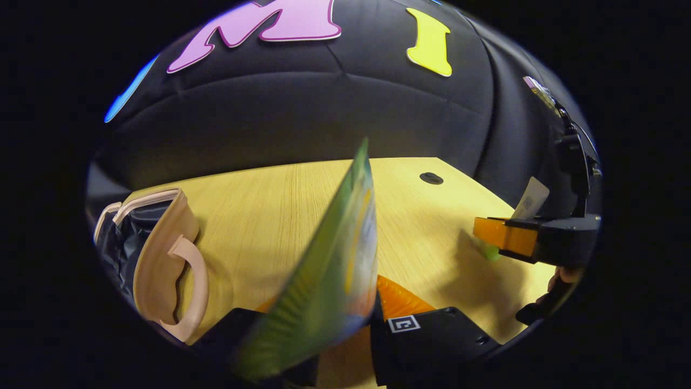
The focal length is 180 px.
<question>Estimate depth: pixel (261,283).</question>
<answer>It's about 14.1 cm away.</answer>
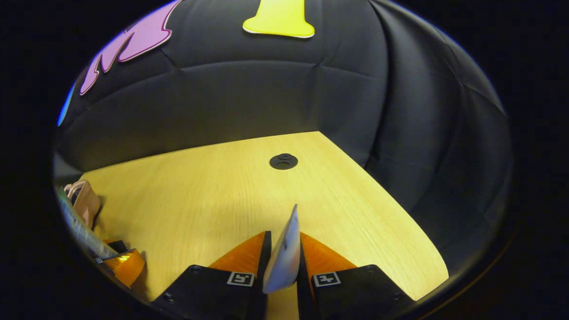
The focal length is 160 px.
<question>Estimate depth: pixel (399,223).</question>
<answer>It's about 15.6 cm away.</answer>
